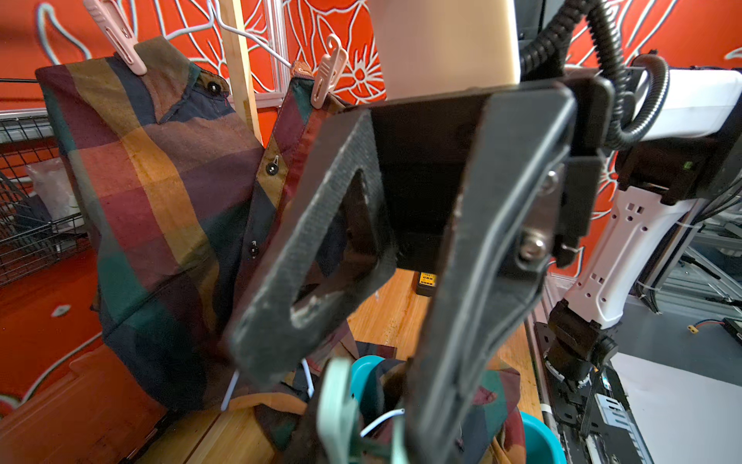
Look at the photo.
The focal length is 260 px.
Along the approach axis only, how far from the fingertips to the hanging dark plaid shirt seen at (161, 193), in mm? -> Still 190mm.
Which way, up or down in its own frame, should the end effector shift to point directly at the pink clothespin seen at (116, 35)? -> For pointing at the pink clothespin seen at (116, 35), the required vertical shift in the gripper frame is up.
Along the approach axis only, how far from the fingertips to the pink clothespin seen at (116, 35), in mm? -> Still 228mm.
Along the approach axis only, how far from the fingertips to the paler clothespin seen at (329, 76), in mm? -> Still 216mm.
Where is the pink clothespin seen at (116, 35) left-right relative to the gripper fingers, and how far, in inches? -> Roughly 9.5in to the left for the pink clothespin seen at (116, 35).
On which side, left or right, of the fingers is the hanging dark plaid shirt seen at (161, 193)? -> I'd say left.
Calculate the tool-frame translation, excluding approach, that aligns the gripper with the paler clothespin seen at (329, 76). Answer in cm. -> The alignment correction needed for the paler clothespin seen at (329, 76) in the gripper's own frame is 4.3cm to the left and 9.4cm up.
